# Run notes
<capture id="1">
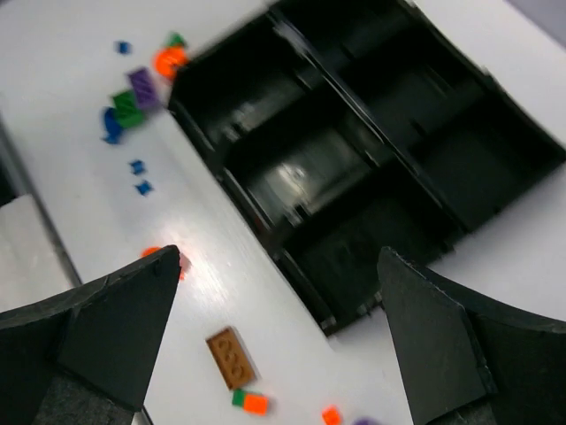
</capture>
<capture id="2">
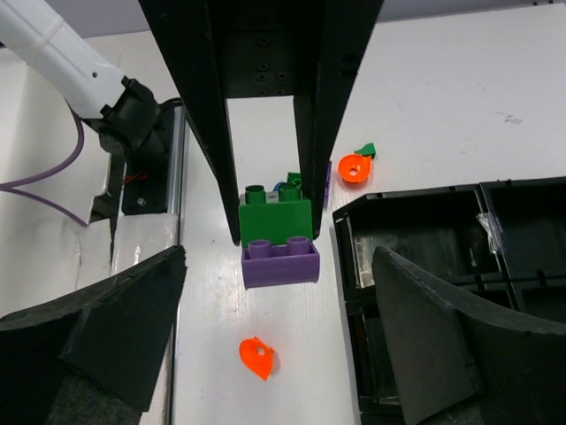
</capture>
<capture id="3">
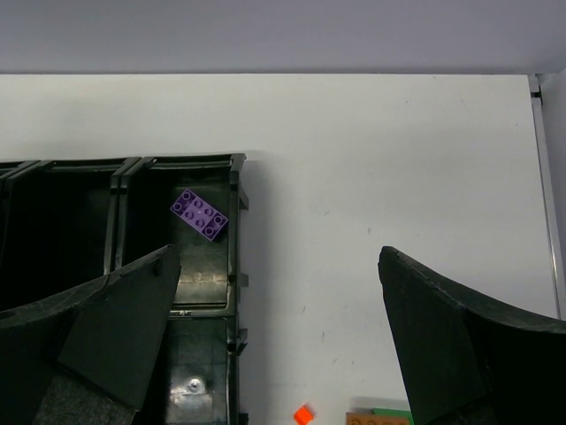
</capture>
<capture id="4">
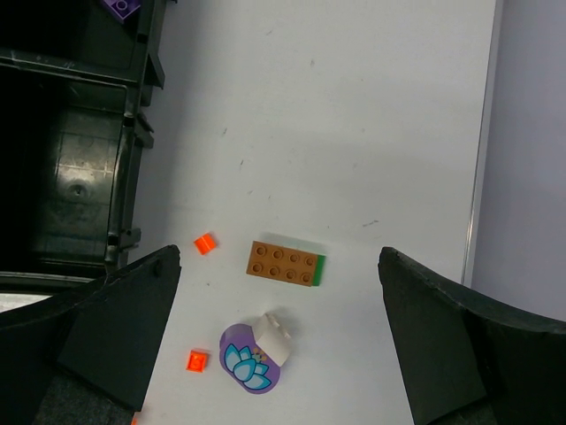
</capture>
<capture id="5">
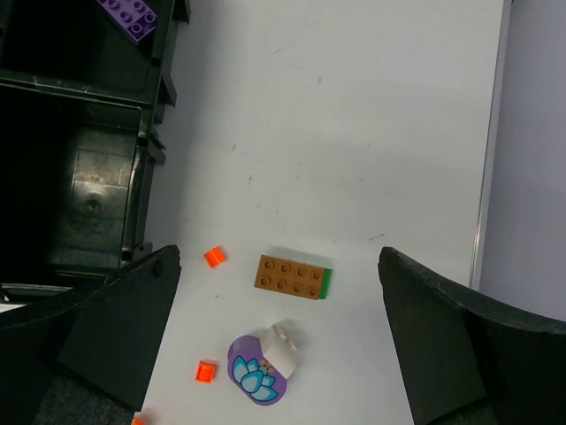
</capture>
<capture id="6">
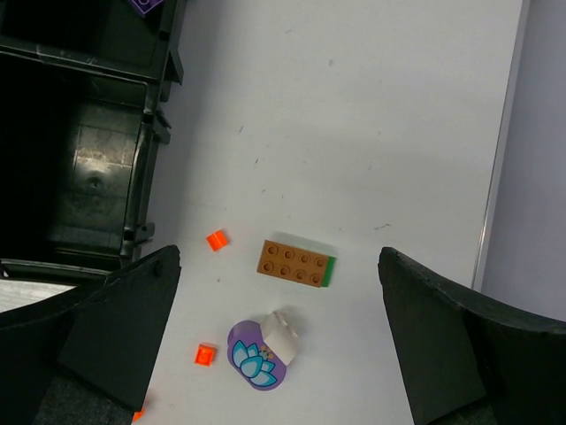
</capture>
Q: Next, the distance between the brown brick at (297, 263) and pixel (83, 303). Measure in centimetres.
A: It's about 25.4cm.
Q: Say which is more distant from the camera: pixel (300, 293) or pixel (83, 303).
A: It would be pixel (300, 293).
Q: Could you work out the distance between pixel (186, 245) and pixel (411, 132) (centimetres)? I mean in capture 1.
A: Straight line: 30.1cm.
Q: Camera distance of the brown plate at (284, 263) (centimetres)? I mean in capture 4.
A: It's 32.9cm away.
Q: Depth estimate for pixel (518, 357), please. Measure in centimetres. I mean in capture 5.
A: It's about 5.7cm away.
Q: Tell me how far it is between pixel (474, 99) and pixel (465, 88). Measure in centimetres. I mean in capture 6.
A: Straight line: 1.6cm.
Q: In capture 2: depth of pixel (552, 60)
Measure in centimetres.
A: Its depth is about 58.5cm.
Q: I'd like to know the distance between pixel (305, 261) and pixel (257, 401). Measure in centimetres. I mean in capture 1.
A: About 16.1cm.
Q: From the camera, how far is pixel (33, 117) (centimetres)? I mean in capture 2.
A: Around 62.8cm.
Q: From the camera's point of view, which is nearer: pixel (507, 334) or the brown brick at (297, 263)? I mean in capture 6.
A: Going with pixel (507, 334).
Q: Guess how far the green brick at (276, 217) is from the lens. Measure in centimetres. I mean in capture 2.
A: I'd say 15.1cm.
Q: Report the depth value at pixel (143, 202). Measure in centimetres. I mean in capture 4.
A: Roughly 33.1cm from the viewpoint.
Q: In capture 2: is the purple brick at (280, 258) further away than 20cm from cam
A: no
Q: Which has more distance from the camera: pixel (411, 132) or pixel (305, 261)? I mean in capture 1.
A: pixel (305, 261)
